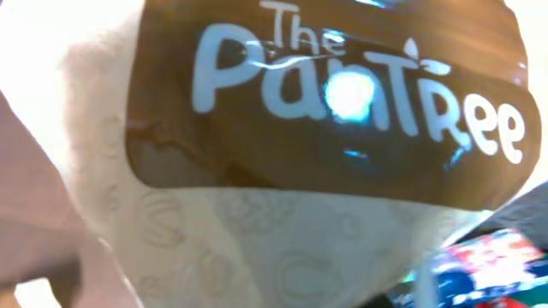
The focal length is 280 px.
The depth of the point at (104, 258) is 41.5 cm.
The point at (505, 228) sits 41.7 cm from the camera.
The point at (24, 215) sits 42.3 cm from the camera.
